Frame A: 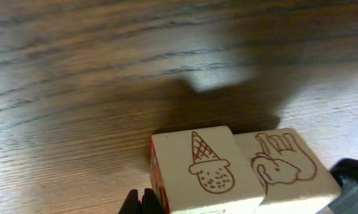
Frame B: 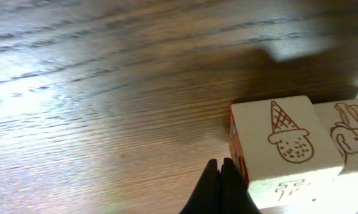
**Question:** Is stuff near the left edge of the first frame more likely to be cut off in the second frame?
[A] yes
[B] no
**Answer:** B

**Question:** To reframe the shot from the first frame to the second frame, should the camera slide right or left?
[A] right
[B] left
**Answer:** B

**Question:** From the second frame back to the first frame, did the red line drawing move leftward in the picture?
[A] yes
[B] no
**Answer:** A

